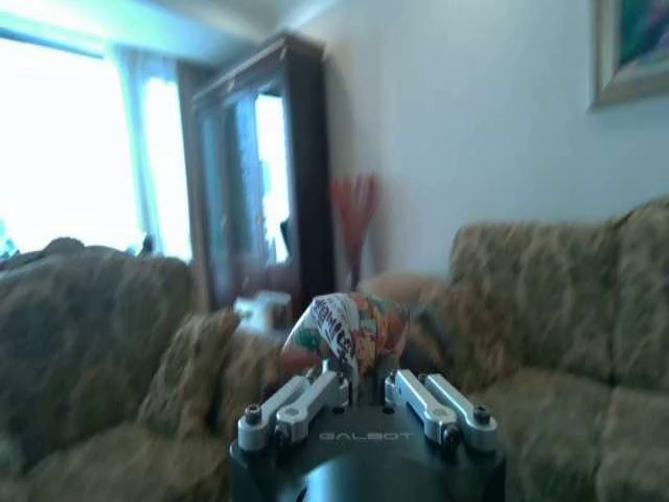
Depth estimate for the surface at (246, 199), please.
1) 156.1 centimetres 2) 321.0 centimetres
2
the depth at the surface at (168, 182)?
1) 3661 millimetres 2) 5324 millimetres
1
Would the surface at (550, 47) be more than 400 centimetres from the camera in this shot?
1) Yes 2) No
2
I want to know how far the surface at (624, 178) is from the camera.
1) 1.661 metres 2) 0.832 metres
1
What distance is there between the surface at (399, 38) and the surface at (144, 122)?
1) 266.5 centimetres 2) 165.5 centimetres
1
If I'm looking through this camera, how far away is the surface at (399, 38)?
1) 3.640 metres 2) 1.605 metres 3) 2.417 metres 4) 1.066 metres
3
